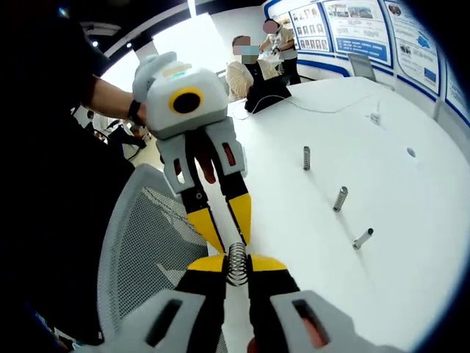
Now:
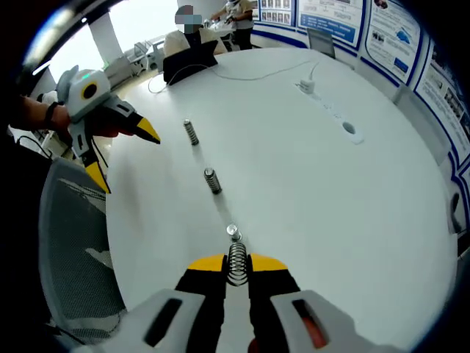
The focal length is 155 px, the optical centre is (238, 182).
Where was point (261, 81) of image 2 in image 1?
[339, 114]
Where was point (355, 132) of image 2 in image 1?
[416, 155]
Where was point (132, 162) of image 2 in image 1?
hidden
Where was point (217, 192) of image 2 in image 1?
[338, 210]
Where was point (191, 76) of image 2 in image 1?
[271, 106]
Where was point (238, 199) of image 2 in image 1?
[353, 216]
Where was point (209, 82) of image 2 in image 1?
[294, 113]
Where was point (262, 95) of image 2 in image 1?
[345, 127]
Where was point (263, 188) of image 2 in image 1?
[369, 206]
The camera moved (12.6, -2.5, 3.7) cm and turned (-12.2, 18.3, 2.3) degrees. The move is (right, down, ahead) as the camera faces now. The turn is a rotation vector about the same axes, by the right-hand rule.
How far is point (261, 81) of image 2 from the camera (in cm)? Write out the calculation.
Same point in image 1: (339, 114)
Lens distortion: too large to triangulate
Depth by eye ≈ 39.5 cm
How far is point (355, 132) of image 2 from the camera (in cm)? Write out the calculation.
Same point in image 1: (416, 155)
Lens distortion: too large to triangulate
Depth by eye ≈ 28.7 cm
